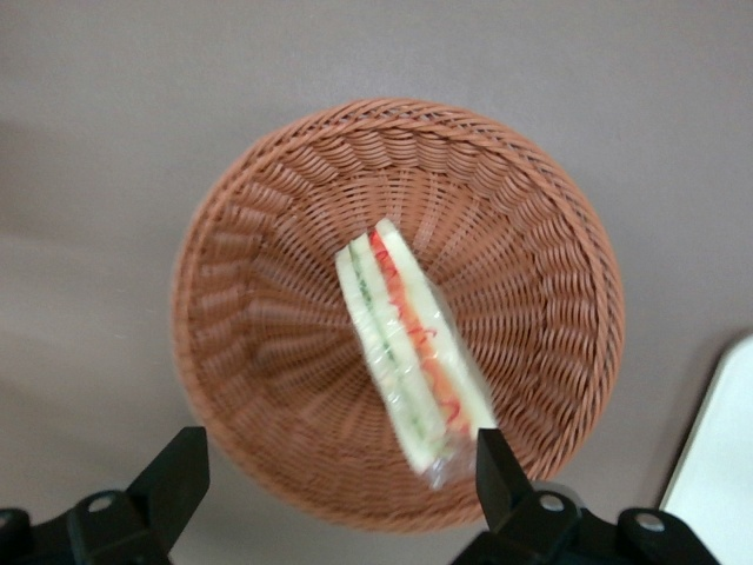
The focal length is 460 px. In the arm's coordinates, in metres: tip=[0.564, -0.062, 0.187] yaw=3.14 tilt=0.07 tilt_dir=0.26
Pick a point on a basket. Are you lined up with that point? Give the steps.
Basket: pixel (271, 234)
Spot straight below the gripper: (369, 347)
Offset right in the picture ≈ -0.076 m
Offset up in the picture ≈ 0.060 m
Picture right, in the arm's axes = (cos(yaw), sin(yaw)) = (cos(3.14), sin(3.14)) = (-1.000, 0.002)
Picture up, in the arm's axes = (-sin(yaw), cos(yaw)) = (-0.002, -1.000)
Move = offset right · picture right + offset up · picture up = -0.076 · (-1.000, 0.002) + 0.060 · (-0.002, -1.000) = (0.076, -0.060) m
New position = tip + move = (0.564, -0.062) + (0.076, -0.060) = (0.640, -0.122) m
Length of the move = √(0.076² + (-0.060)²) = 0.097 m
Lined up (within 0.02 m)? 0.097 ≥ 0.02, so no
